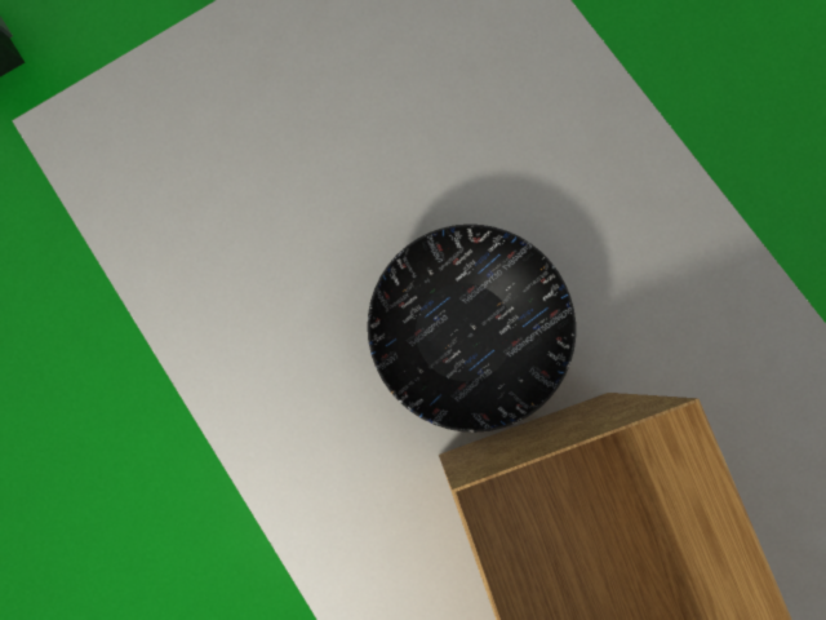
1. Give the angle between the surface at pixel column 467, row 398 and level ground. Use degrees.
Around 39°
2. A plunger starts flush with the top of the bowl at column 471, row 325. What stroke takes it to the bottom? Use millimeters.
Around 70 mm
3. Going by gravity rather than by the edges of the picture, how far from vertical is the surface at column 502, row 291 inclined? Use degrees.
Around 58°
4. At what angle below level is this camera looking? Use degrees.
Around 82°
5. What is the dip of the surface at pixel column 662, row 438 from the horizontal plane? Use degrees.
Around 90°
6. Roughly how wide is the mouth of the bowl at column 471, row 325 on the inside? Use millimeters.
Around 217 mm
